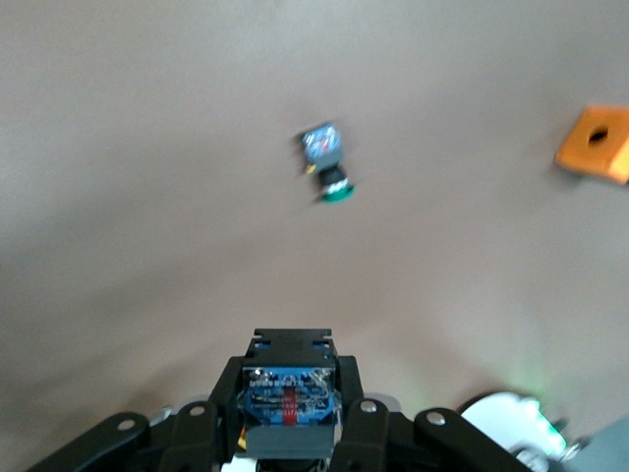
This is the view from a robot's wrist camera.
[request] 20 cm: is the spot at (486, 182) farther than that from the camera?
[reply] yes
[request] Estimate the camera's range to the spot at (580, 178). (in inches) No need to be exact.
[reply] about 20 in
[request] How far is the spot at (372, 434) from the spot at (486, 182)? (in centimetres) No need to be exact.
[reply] about 44 cm
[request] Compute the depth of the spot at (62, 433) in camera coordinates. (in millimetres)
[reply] about 452 mm
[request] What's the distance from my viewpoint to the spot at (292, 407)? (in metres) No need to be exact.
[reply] about 0.14 m
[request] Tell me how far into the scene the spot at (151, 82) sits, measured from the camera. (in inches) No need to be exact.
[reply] about 14 in
